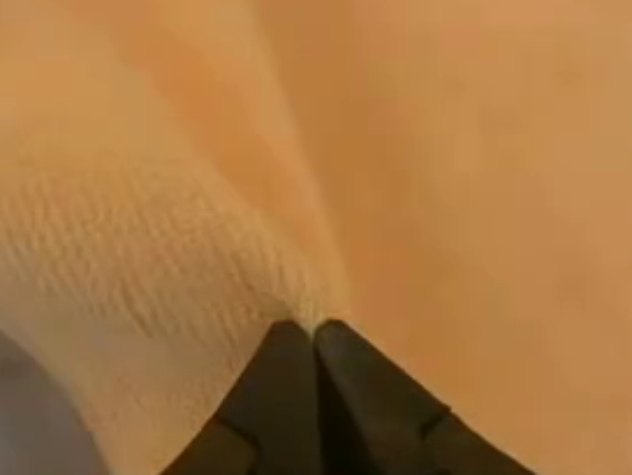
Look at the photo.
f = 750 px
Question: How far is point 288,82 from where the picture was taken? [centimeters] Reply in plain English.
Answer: The z-distance from the camera to point 288,82 is 20.3 cm.

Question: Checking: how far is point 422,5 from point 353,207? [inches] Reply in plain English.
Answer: Taking depth into account, point 422,5 and point 353,207 are 2.5 in apart.

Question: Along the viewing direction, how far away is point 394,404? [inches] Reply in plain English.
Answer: Relative to the camera, point 394,404 sits at a depth of 3.1 in.

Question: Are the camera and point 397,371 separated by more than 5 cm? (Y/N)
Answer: Y

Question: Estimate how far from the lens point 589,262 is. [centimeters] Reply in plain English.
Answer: In this image, the depth of point 589,262 is roughly 20.4 cm.

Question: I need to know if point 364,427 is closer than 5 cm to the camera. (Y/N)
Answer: N

